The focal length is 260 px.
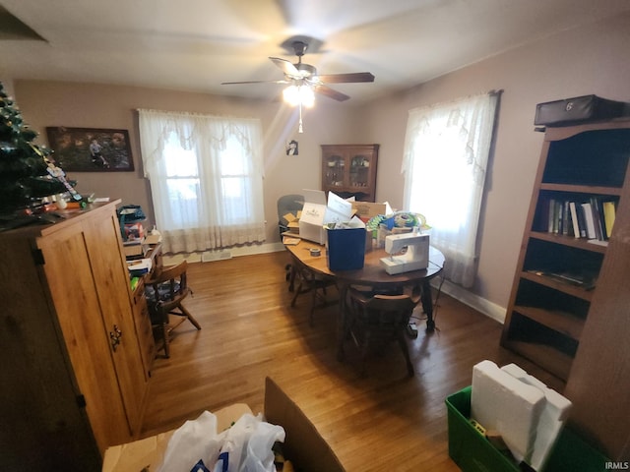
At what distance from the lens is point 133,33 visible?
192 cm

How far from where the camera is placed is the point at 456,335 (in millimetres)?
2346

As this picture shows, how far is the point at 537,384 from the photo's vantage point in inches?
45.0

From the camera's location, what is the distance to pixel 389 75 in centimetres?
290

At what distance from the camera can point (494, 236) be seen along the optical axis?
2.55 metres

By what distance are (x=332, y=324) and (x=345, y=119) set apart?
3468 millimetres

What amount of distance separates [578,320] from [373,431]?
1.73 m

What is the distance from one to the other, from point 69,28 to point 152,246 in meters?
1.66

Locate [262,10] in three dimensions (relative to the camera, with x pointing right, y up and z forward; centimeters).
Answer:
(-33, 142, 164)

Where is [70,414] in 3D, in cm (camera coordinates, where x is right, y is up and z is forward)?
(-91, -67, 97)

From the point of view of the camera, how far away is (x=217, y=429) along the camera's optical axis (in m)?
0.88

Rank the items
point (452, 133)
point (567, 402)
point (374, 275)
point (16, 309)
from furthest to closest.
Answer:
point (452, 133) → point (374, 275) → point (567, 402) → point (16, 309)

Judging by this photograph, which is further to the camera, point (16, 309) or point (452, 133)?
point (452, 133)

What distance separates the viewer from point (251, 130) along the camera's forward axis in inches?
152

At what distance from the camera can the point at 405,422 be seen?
61.6 inches

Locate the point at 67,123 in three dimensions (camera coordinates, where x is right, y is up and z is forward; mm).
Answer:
(-2954, 1345, 3107)

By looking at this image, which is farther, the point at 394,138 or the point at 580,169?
the point at 394,138

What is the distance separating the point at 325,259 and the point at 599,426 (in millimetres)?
1590

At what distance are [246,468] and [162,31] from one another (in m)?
2.59

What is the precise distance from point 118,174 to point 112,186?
17 cm

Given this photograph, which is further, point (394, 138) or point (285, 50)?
point (394, 138)

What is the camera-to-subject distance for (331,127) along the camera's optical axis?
14.5ft

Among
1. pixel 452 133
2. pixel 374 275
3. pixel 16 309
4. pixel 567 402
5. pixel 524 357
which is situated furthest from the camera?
pixel 452 133
